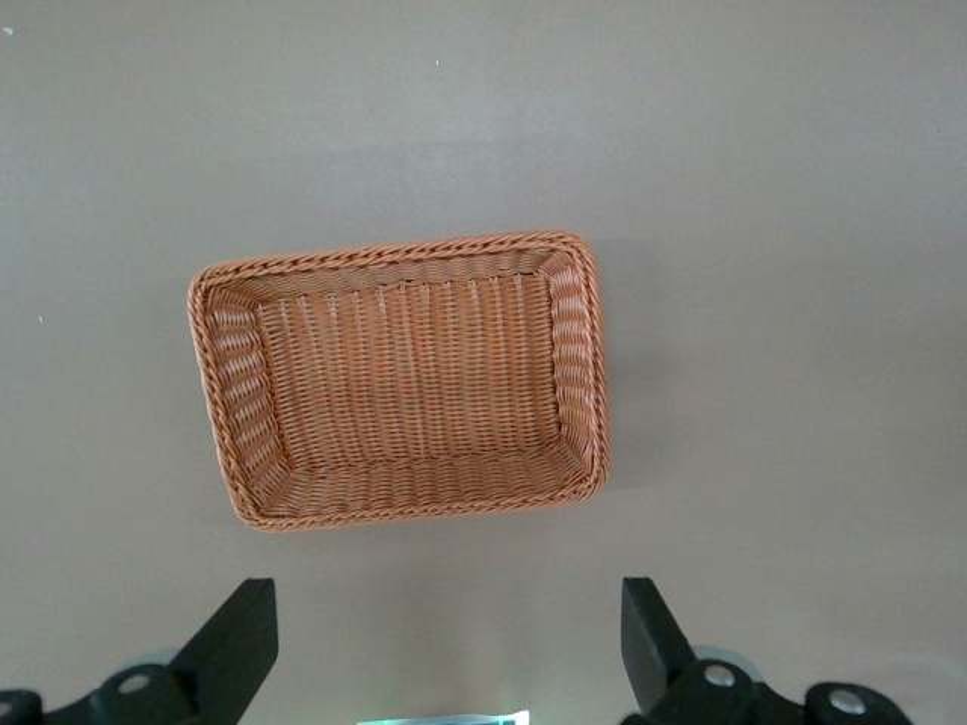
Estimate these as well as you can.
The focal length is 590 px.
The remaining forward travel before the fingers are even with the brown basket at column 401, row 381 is 402 millimeters.
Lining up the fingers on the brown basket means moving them 74 millimeters to the left and 15 millimeters up.
